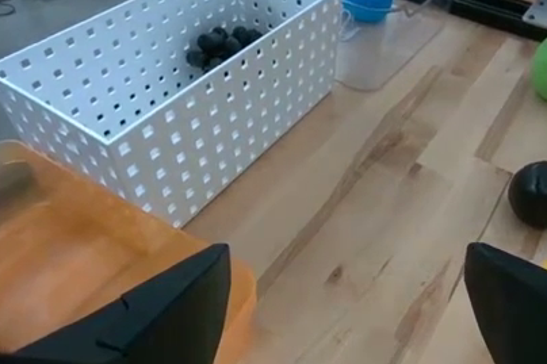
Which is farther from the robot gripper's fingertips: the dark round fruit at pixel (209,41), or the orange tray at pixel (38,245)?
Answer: The dark round fruit
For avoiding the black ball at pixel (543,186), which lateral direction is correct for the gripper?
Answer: Left
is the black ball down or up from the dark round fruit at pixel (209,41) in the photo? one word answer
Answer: Down
